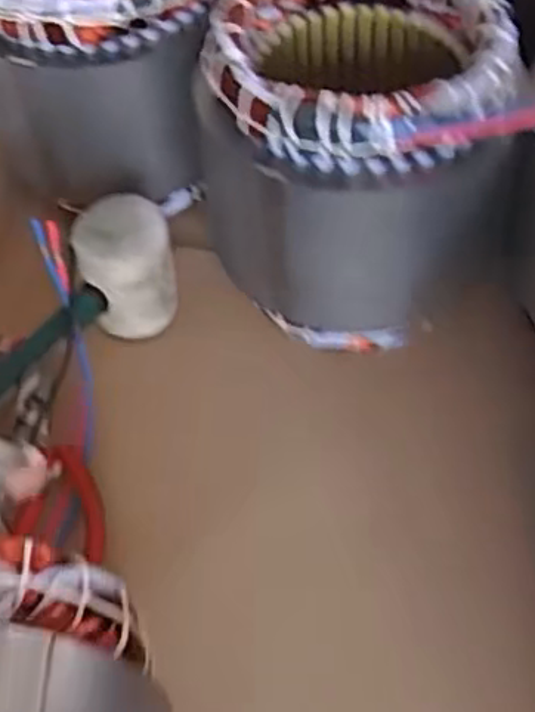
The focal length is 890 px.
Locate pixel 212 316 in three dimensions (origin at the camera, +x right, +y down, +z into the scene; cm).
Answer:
(-3.0, -2.3, 48.8)

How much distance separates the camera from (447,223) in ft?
1.414

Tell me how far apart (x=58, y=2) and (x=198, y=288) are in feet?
0.556

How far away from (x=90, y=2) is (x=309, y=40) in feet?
0.371

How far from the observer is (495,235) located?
45.1 centimetres

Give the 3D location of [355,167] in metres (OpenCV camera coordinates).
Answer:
(0.038, -0.081, 0.372)

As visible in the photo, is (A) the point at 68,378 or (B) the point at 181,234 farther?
(B) the point at 181,234

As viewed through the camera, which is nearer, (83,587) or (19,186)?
(83,587)

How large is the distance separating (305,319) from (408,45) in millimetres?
150

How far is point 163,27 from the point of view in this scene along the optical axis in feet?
1.437

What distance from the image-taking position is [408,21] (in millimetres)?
430

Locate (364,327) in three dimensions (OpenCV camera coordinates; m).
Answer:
(0.050, -0.016, 0.463)

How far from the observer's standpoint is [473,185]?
16.55 inches

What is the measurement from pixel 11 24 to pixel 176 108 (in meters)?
0.100

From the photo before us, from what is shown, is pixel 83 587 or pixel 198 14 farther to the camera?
pixel 198 14

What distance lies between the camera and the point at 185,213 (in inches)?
21.15

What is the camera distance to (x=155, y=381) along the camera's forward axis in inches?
18.96

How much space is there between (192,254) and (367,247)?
0.390 feet

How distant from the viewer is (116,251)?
17.02 inches

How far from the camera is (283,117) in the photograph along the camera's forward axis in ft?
1.171

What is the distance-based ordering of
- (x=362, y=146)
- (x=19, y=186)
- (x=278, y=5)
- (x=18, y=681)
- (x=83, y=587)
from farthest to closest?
(x=19, y=186)
(x=278, y=5)
(x=362, y=146)
(x=83, y=587)
(x=18, y=681)

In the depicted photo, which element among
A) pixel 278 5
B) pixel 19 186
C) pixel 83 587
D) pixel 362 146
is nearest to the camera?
pixel 83 587
